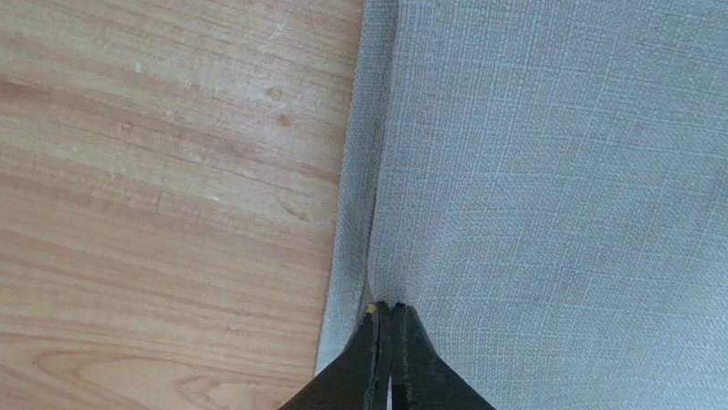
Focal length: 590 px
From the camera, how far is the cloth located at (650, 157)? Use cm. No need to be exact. 14
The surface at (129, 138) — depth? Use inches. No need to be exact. 6
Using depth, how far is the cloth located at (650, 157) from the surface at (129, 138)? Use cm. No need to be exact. 13
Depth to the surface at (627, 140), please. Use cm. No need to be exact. 14
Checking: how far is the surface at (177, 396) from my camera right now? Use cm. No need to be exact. 18
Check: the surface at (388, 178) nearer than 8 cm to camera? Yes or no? No.
